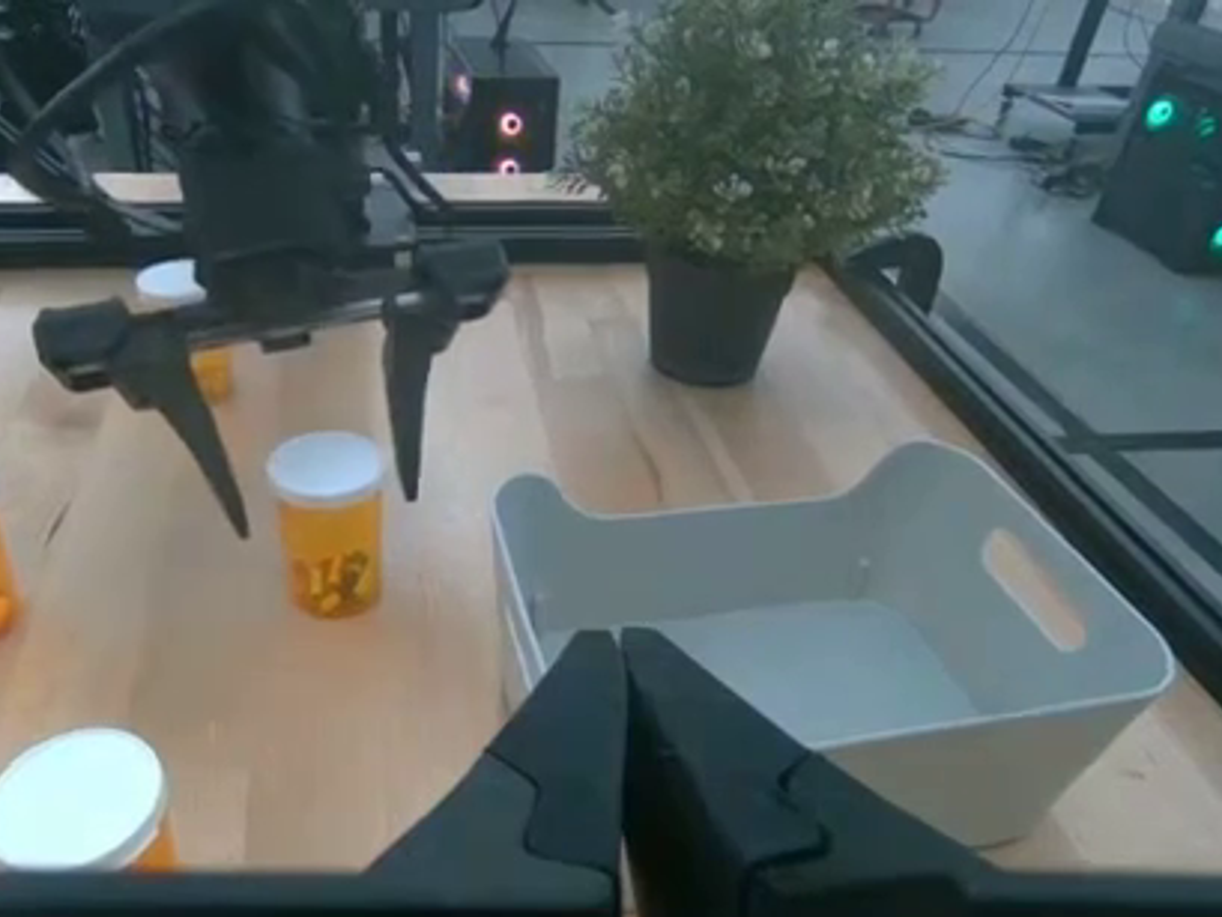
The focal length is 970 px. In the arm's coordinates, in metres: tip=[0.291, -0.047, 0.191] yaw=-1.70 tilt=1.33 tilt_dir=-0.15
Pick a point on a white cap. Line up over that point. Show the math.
White cap: pixel (79, 796)
Spot straight below the gripper: below the image
Offset right in the image ≈ -0.117 m
Offset up in the image ≈ 0.092 m
Image right, in the arm's axes = (cos(yaw), sin(yaw)) = (cos(-1.70), sin(-1.70)) = (-0.129, -0.992)
Image up, in the arm's axes = (-sin(yaw), cos(yaw)) = (0.992, -0.129)
Move = offset right × image right + offset up × image up = -0.117 × (-0.129, -0.992) + 0.092 × (0.992, -0.129) = (0.106, 0.104) m
Goal = tip + move = (0.291, -0.047) + (0.106, 0.104) = (0.397, 0.057) m
Distance to move = √(0.106² + 0.104²) = 0.148 m
Lined up before moving (within 0.02 m)? 0.148 ≥ 0.02, so no
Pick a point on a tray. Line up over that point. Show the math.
Tray: pixel (844, 598)
Spot straight below the gripper: below the image
Offset right in the image ≈ 0.147 m
Offset up in the image ≈ 0.252 m
Image right, in the arm's axes = (cos(yaw), sin(yaw)) = (cos(-1.70), sin(-1.70)) = (-0.129, -0.992)
Image up, in the arm's axes = (-sin(yaw), cos(yaw)) = (0.992, -0.129)
Move = offset right × image right + offset up × image up = 0.147 × (-0.129, -0.992) + 0.252 × (0.992, -0.129) = (0.231, -0.178) m
Goal = tip + move = (0.291, -0.047) + (0.231, -0.178) = (0.522, -0.225) m
Distance to move = √(0.231² + (-0.178)²) = 0.292 m
Lined up before moving (within 0.02 m)? 0.292 ≥ 0.02, so no
